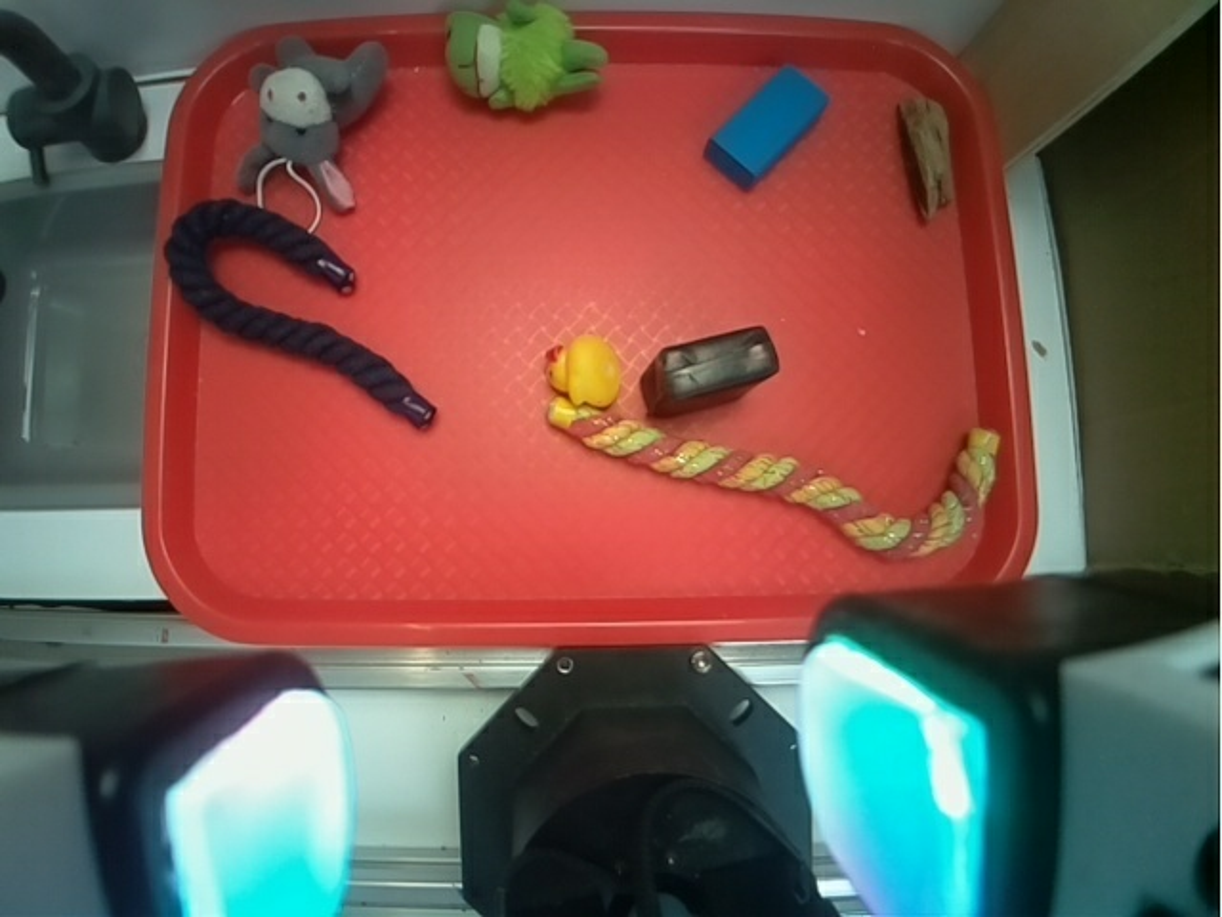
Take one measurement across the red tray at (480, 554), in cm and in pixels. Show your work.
Physical size ≈ 41.6 cm
Edge pixels: (149, 336), (1019, 324)
Size in pixels = √((1019 - 149)² + (336 - 324)²) = 870 px
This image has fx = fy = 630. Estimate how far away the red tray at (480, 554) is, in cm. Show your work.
Distance = focal length · physical size / size in pixels = 630 · 41.6 / 870 = 30.1 cm
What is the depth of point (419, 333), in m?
0.301
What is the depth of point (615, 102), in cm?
31.4
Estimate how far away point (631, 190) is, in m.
0.309
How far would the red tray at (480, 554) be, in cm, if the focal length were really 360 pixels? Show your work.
Distance = focal length · physical size / size in pixels = 360 · 41.6 / 870 = 17.2 cm
